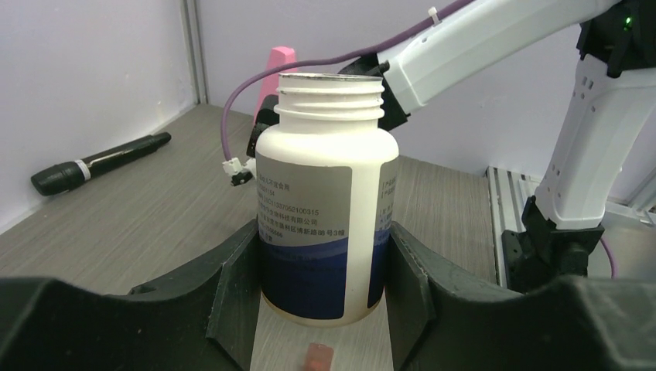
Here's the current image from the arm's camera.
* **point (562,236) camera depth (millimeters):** 407
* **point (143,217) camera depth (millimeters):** 532
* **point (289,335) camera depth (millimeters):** 411
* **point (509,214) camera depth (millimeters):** 632
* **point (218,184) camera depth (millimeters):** 613
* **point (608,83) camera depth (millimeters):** 310
